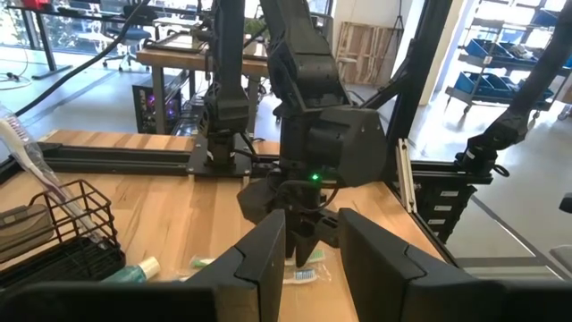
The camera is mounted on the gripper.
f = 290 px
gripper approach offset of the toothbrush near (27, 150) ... 182 millimetres
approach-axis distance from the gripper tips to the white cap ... 196 millimetres
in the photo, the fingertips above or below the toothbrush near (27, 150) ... below
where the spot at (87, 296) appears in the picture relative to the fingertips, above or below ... below
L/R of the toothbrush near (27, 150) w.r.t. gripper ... left
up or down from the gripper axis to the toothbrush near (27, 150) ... down
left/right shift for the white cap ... left by 183 millimetres
